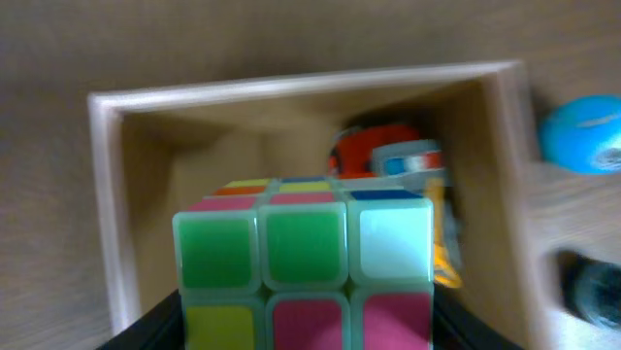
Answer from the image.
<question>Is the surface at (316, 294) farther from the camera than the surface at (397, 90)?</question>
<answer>No</answer>
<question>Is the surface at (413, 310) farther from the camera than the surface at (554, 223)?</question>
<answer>No</answer>
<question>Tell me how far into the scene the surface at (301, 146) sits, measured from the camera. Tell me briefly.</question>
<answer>Around 9.8 inches.</answer>
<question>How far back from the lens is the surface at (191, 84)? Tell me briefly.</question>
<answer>Approximately 9.5 inches.</answer>
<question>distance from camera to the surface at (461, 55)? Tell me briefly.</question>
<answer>10.9 inches.</answer>
